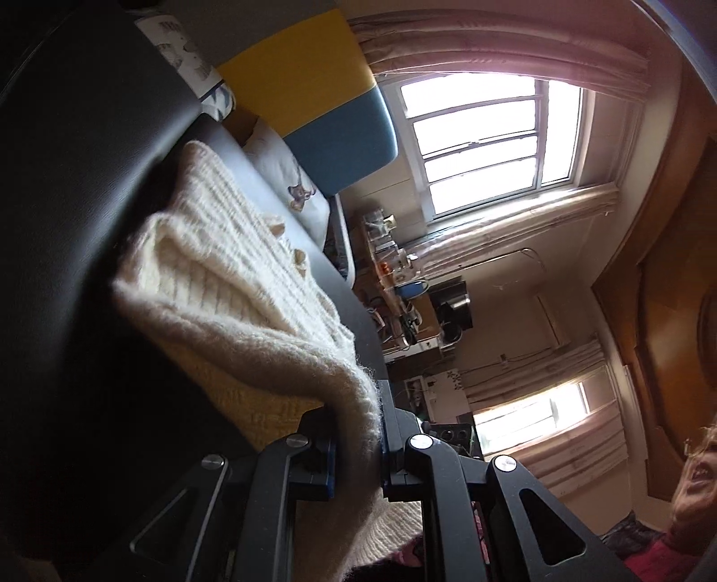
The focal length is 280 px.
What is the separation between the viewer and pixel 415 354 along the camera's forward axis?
307.9 cm

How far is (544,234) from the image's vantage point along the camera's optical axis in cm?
204.4

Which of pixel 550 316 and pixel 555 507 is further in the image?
pixel 550 316

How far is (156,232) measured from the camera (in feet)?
0.495

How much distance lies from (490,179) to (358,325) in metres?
1.592

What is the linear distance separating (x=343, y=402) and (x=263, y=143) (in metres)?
0.879

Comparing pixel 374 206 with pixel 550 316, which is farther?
pixel 550 316

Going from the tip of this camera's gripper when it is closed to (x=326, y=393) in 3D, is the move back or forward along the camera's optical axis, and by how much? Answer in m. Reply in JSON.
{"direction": "back", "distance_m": 0.034}

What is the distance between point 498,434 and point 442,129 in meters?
3.126

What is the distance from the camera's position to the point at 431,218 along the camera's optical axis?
1878 mm

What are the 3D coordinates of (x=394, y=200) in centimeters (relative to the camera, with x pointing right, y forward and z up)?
(22.9, 163.7, 70.6)

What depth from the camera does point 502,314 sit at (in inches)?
121.84

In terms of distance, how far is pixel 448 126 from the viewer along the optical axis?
1249 millimetres

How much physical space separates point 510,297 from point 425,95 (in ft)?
8.765

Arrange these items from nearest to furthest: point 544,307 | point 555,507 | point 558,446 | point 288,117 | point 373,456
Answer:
point 555,507 < point 373,456 < point 288,117 < point 558,446 < point 544,307

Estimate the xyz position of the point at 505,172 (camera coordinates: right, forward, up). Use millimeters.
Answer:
(1046, 1575, 995)

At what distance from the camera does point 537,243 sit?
2158 millimetres

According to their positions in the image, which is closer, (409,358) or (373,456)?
(373,456)

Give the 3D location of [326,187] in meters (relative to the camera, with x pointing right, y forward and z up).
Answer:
(-0.138, 1.093, 0.534)

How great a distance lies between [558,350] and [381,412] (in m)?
3.593

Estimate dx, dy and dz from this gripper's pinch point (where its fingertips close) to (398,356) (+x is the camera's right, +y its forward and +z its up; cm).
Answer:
(41.1, 265.3, -41.1)

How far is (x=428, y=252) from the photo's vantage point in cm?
187.6

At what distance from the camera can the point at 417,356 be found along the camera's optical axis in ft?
10.132

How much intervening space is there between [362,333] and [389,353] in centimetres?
184.3

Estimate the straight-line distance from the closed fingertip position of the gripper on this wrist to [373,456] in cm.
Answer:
5.0

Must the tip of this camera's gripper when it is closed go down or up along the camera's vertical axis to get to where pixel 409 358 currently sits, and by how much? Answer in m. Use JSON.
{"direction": "down", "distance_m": 0.488}

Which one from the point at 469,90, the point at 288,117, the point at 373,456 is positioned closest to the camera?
the point at 373,456
